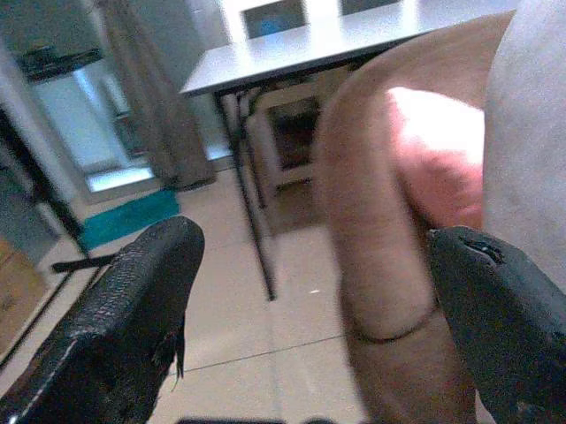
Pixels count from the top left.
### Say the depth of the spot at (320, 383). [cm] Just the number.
89.1

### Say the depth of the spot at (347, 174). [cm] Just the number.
49.5

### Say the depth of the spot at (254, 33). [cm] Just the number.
127.8

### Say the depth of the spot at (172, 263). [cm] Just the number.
7.7

